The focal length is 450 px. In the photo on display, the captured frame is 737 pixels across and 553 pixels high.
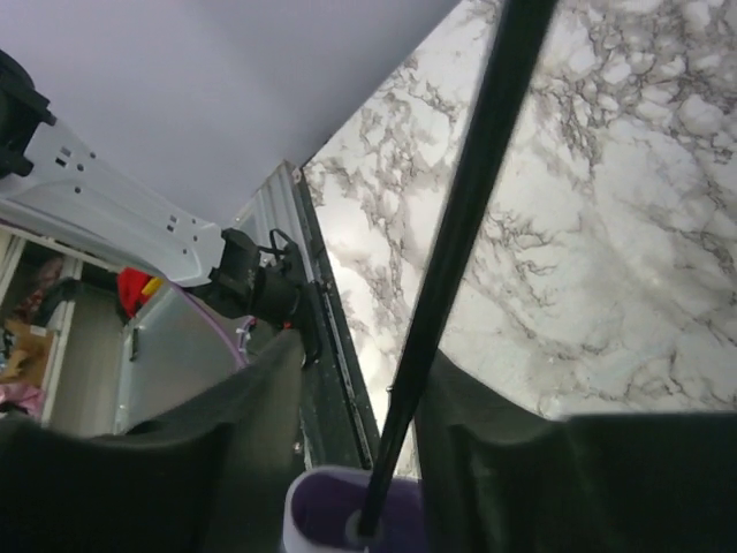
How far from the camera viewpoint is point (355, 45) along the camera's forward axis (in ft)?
2.18

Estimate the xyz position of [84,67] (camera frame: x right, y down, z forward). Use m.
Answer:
(-0.380, -0.280, 0.591)

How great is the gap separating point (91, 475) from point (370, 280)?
0.48m

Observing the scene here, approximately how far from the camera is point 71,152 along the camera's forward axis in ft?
1.18

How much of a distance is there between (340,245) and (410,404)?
0.49 meters

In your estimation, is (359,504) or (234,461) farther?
(359,504)

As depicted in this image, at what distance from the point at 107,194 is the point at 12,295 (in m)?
2.45

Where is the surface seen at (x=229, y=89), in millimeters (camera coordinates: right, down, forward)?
(-209, -280, 663)

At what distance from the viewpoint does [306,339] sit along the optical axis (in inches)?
21.76

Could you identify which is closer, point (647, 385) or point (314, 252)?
point (647, 385)

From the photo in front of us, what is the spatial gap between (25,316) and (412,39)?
2.56 meters

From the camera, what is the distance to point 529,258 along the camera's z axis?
0.39 meters

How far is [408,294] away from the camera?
18.53 inches

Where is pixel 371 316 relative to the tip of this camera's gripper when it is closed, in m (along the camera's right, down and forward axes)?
(0.006, 0.021, 0.348)

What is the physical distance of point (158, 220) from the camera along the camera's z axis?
16.76 inches

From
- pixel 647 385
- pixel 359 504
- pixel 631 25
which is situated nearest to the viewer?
pixel 359 504

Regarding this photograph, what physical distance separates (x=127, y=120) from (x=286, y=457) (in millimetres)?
693

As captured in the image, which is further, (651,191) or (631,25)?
(631,25)

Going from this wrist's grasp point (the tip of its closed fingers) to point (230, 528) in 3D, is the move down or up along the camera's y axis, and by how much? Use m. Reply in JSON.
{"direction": "down", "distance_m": 0.021}

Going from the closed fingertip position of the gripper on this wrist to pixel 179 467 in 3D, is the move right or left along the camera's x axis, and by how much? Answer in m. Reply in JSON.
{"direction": "left", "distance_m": 0.017}

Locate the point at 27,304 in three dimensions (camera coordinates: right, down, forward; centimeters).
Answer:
(-181.4, 13.6, 235.2)

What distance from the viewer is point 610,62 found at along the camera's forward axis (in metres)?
0.41

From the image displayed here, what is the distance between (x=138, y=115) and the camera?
2.151 feet

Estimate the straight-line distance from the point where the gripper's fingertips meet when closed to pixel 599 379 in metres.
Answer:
0.24

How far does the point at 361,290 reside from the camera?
52.3cm

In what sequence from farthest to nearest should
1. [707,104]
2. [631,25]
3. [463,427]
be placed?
[631,25] → [707,104] → [463,427]

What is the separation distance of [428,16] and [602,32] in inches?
12.22
